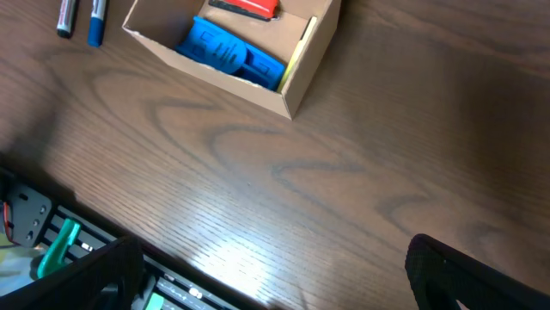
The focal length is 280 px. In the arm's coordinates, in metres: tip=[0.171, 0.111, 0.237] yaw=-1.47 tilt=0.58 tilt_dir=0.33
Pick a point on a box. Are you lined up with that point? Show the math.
Box: pixel (157, 24)
Spot straight below the gripper: (302, 210)
Gap right in the image ≈ -0.171 m
Gap up in the image ≈ 0.219 m
Image right, in the arm's axes = (cos(yaw), sin(yaw)) = (cos(-1.47), sin(-1.47)) = (0.101, -0.995)
Image up, in the arm's axes = (-sin(yaw), cos(yaw)) = (0.995, 0.101)
Move = gap right × image right + gap up × image up = -0.171 × (0.101, -0.995) + 0.219 × (0.995, 0.101) = (0.201, 0.192) m
Target = tip + move = (0.171, 0.111) + (0.201, 0.192) = (0.372, 0.303) m
Length of the move = √(0.201² + 0.192²) = 0.278 m
Lined up (within 0.02 m)? 0.278 ≥ 0.02, so no
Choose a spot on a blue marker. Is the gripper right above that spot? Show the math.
Blue marker: pixel (92, 42)
Spot straight below the gripper: (302, 210)
Gap right in the image ≈ -0.296 m
Gap up in the image ≈ 0.229 m
Image right, in the arm's axes = (cos(yaw), sin(yaw)) = (cos(-1.47), sin(-1.47)) = (0.101, -0.995)
Image up, in the arm's axes = (-sin(yaw), cos(yaw)) = (0.995, 0.101)
Move = gap right × image right + gap up × image up = -0.296 × (0.101, -0.995) + 0.229 × (0.995, 0.101) = (0.198, 0.318) m
Target = tip + move = (0.171, 0.111) + (0.198, 0.318) = (0.369, 0.429) m
Length of the move = √(0.198² + 0.318²) = 0.375 m
Lined up (within 0.02 m)? 0.375 ≥ 0.02, so no
